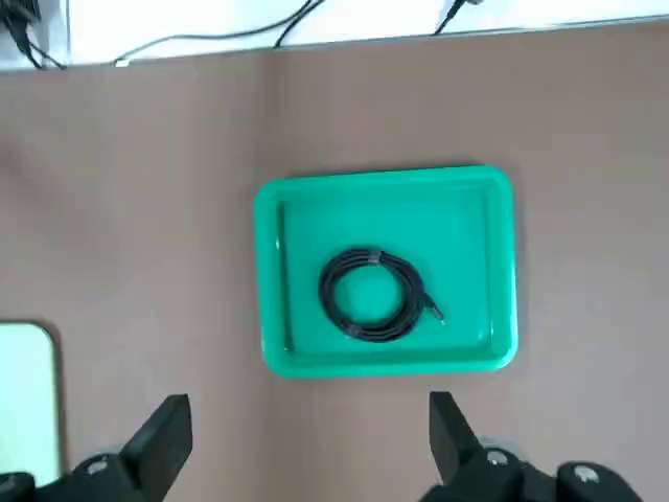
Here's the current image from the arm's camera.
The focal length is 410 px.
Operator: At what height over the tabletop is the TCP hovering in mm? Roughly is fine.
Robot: 405
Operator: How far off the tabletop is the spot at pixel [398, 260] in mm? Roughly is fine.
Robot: 17
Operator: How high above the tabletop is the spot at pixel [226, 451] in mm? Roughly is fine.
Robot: 0
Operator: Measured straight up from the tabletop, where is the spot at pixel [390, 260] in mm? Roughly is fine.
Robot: 17
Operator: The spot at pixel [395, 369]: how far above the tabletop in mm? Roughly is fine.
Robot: 20
